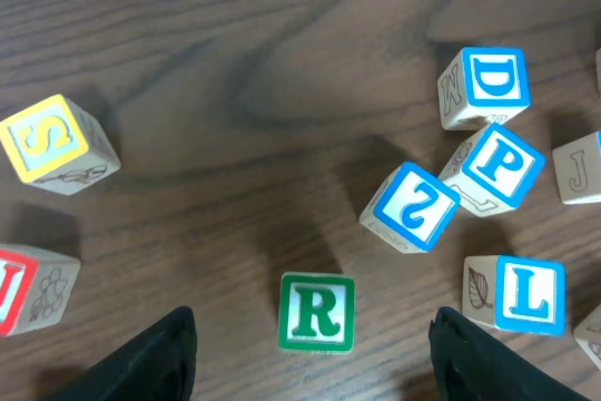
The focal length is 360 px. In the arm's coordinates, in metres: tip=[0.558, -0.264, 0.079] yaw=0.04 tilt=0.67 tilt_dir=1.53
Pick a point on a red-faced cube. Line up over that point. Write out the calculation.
Red-faced cube: at (12, 279)
Going straight down, the gripper lands at: (299, 312)
Gap right in the image: about -0.113 m
Gap up in the image: about 0.012 m
Image right, in the arm's axes = (cos(yaw), sin(yaw)) = (cos(0.04), sin(0.04)) = (0.999, 0.040)
Image up, in the arm's axes = (-sin(yaw), cos(yaw)) = (-0.040, 0.999)
Move = gap right * image right + gap up * image up = -0.113 * (0.999, 0.040) + 0.012 * (-0.040, 0.999) = (-0.113, 0.007) m
New position = tip + move = (0.558, -0.264) + (-0.113, 0.007) = (0.445, -0.257) m
Distance to move = sqrt((-0.113)^2 + 0.007^2) = 0.113 m
Already lined up (within 0.02 m)? 0.113 >= 0.02, so no
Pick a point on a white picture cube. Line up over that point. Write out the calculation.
White picture cube: at (411, 209)
Going straight down, the gripper lands at: (299, 312)
Gap right in the image: about 0.047 m
Gap up in the image: about 0.043 m
Image right, in the arm's axes = (cos(yaw), sin(yaw)) = (cos(0.04), sin(0.04)) = (0.999, 0.040)
Image up, in the arm's axes = (-sin(yaw), cos(yaw)) = (-0.040, 0.999)
Move = gap right * image right + gap up * image up = 0.047 * (0.999, 0.040) + 0.043 * (-0.040, 0.999) = (0.045, 0.045) m
New position = tip + move = (0.558, -0.264) + (0.045, 0.045) = (0.603, -0.219) m
Distance to move = sqrt(0.045^2 + 0.045^2) = 0.064 m
Already lined up (within 0.02 m)? 0.064 >= 0.02, so no
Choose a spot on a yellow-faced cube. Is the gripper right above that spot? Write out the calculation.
Yellow-faced cube: at (52, 135)
Going straight down, the gripper lands at: (299, 312)
Gap right in the image: about -0.106 m
Gap up in the image: about 0.071 m
Image right, in the arm's axes = (cos(yaw), sin(yaw)) = (cos(0.04), sin(0.04)) = (0.999, 0.040)
Image up, in the arm's axes = (-sin(yaw), cos(yaw)) = (-0.040, 0.999)
Move = gap right * image right + gap up * image up = -0.106 * (0.999, 0.040) + 0.071 * (-0.040, 0.999) = (-0.109, 0.067) m
New position = tip + move = (0.558, -0.264) + (-0.109, 0.067) = (0.449, -0.197) m
Distance to move = sqrt((-0.109)^2 + 0.067^2) = 0.128 m
Lined up (within 0.02 m)? 0.128 >= 0.02, so no
